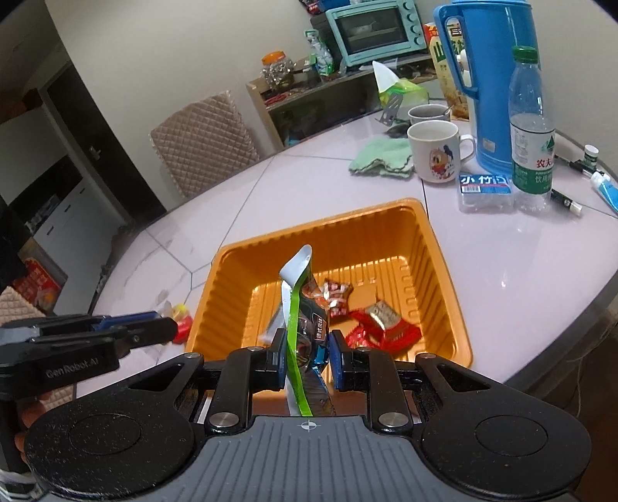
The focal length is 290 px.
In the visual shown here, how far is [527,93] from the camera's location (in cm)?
21.5

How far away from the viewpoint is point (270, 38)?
3.610ft

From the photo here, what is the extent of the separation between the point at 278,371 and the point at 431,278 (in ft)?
0.688

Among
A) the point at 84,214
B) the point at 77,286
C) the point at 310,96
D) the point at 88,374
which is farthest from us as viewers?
the point at 84,214

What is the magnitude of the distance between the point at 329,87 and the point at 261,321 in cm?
145.9

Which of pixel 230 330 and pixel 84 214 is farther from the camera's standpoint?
pixel 84 214

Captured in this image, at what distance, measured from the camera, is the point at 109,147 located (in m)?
2.400

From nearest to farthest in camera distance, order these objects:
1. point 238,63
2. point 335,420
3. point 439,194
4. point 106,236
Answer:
1. point 335,420
2. point 439,194
3. point 238,63
4. point 106,236

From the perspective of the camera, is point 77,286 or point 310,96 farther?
point 77,286

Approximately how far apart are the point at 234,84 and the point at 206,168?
1.572 feet

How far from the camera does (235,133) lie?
1194mm

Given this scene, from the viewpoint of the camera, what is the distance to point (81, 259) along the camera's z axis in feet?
6.705

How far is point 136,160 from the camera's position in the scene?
52.19 inches

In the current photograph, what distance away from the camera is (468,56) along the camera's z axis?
295 millimetres

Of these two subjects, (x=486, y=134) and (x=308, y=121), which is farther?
(x=308, y=121)

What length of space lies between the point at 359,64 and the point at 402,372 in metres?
1.351

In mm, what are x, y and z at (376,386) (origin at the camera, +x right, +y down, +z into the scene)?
(18, 32, 72)

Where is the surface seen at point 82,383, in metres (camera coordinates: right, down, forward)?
(-0.454, 0.233, 0.411)

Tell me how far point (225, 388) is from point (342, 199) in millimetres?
454

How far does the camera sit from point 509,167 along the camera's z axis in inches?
14.39

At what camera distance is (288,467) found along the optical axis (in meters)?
0.043

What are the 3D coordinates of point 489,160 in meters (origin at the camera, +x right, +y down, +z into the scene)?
(0.302, -0.178, 0.391)

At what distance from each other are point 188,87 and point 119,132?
17.76 inches
